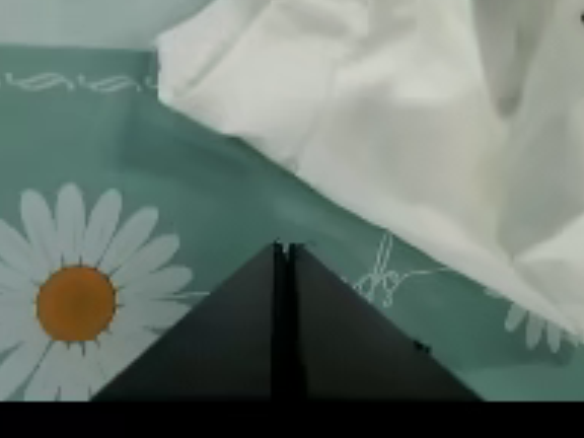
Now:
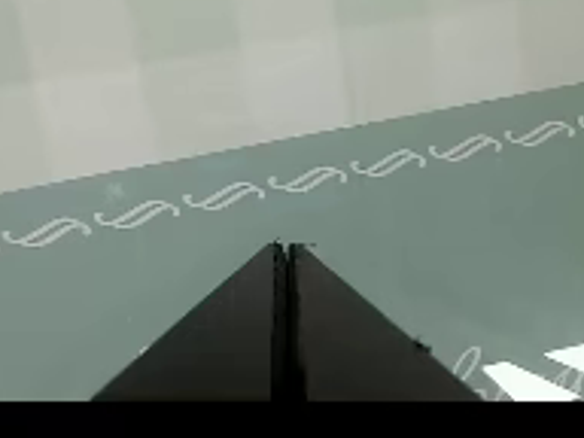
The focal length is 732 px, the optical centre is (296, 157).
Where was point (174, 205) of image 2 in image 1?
[67, 78]
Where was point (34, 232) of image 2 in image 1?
out of view
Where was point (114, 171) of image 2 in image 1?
[22, 41]
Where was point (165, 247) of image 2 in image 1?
[54, 110]
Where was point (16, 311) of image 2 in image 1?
out of view
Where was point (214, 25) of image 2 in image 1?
out of view
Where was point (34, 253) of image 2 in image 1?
out of view
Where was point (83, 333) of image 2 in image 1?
out of view
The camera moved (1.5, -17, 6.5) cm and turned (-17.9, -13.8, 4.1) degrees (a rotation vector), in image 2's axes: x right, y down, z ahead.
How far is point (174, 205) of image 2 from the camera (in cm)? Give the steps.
In image 1: (67, 78)
Lens distortion: small
Corrected for the turn = (67, 78) rotated by (17.9, 13.8, -4.1) degrees = (227, -149)
Disparity in y = -149 - 205 = -354 px
Pixels from centre = -149 - 157 = -306 px
Depth = (focal length * move down - pixels from centre * move ahead) / disparity = (732 * (-17) - (-306) * 6.5) / (-354) = (-12444 - (-1989)) / (-354) = -10455 / (-354) = 29.5 cm
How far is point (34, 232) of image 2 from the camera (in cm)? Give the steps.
In image 1: out of view, so can't triangulate
Depth ~ 28.4 cm
